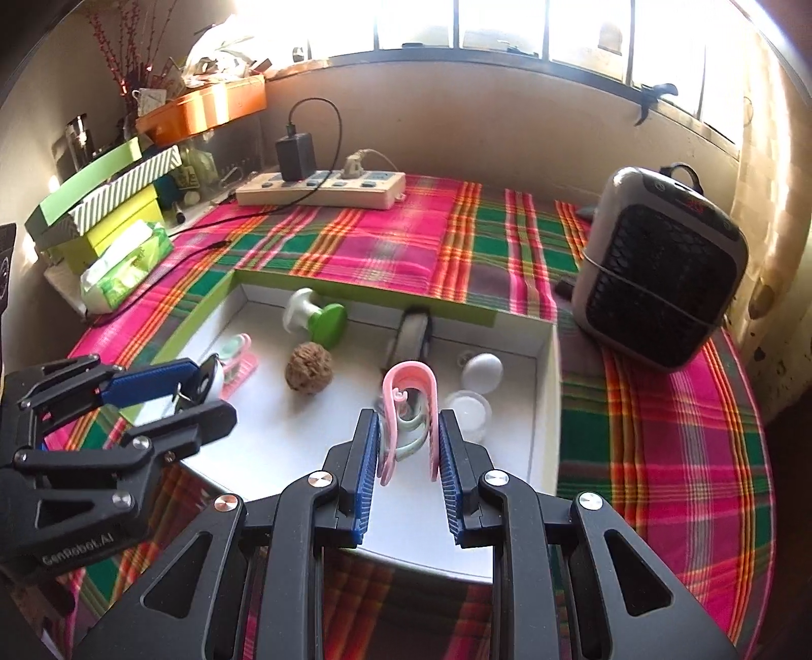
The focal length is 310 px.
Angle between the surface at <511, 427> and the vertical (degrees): 89
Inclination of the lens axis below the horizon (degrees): 47
